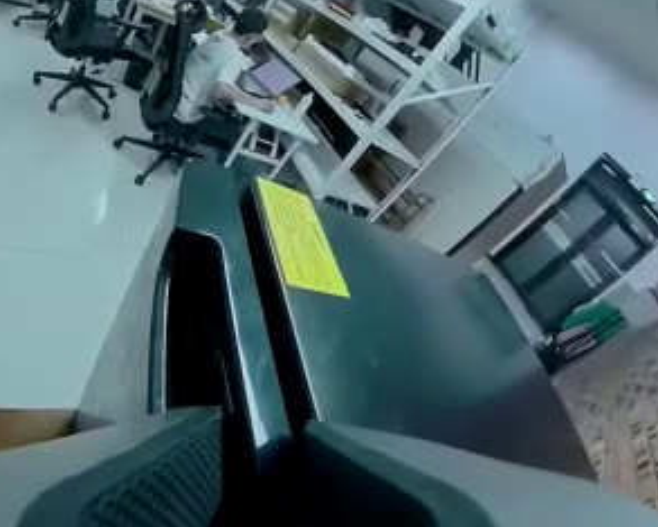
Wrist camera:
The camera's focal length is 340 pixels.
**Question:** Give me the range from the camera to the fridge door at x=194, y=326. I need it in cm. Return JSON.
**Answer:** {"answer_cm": 13}

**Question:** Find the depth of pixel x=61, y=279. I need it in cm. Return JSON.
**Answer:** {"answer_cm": 119}

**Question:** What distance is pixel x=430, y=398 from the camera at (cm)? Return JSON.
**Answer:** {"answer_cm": 16}

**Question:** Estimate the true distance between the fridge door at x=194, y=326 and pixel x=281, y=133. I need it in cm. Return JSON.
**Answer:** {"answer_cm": 213}

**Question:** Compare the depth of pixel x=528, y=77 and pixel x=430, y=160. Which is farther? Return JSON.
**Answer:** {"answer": "pixel x=528, y=77"}

